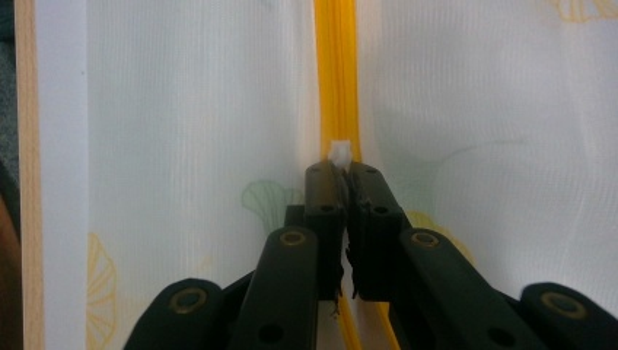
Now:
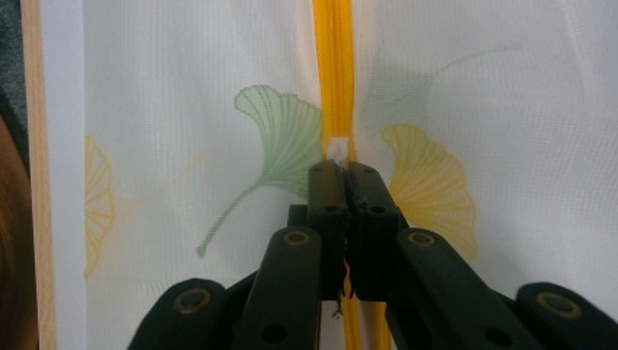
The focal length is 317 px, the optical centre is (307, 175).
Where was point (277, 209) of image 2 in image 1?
hidden
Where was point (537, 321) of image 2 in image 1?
on the gripper
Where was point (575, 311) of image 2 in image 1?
on the gripper
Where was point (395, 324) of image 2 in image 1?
on the gripper
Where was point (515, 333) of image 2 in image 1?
on the gripper
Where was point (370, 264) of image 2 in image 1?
on the gripper
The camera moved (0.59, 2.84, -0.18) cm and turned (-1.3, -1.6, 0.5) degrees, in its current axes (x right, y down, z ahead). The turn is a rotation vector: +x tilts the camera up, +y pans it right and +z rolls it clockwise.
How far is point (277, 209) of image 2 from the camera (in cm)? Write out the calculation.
In image 1: hidden, so can't triangulate
Depth ≈ 11.3 cm
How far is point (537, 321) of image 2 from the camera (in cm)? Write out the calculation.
In image 1: it moves with the camera, so can't triangulate
Depth ≈ 5.4 cm
